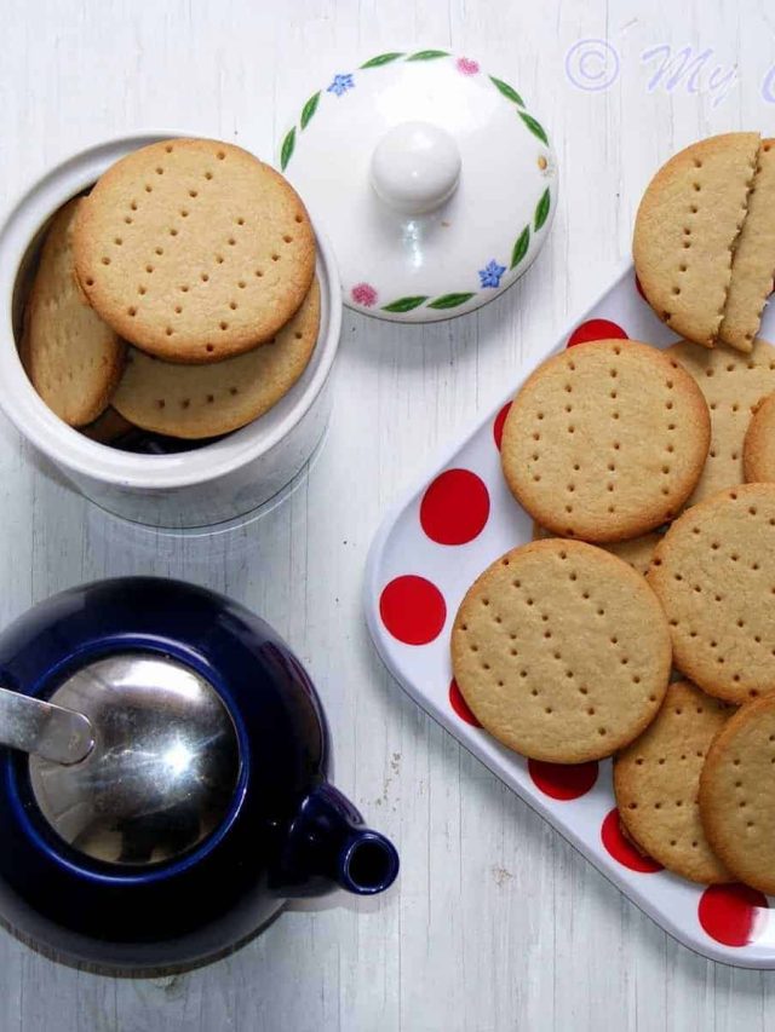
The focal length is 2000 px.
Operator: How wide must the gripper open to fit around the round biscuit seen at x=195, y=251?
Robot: 7.0 cm.
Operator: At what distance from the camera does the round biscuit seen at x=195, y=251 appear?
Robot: 58.3 cm.
